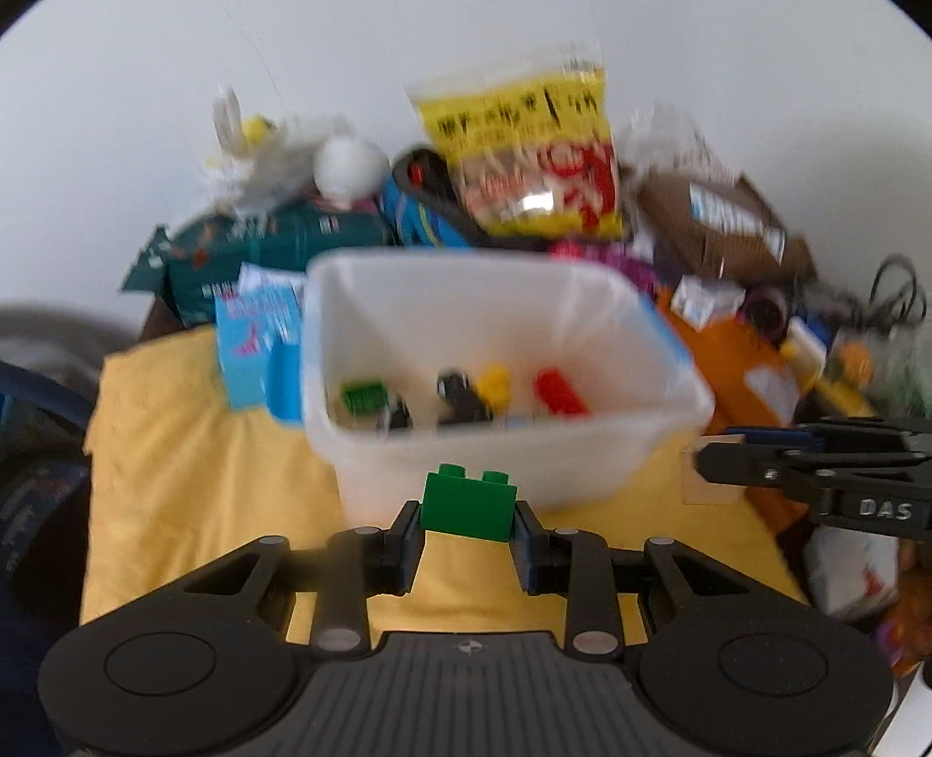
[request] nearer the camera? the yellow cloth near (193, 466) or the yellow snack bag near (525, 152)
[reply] yellow cloth
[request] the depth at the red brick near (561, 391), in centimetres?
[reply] 42.2
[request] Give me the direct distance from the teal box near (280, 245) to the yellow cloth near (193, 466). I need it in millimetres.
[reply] 254
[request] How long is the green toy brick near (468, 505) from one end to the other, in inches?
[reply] 1.1
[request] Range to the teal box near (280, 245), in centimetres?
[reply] 41.3
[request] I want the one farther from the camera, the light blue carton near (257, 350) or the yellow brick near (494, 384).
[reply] yellow brick
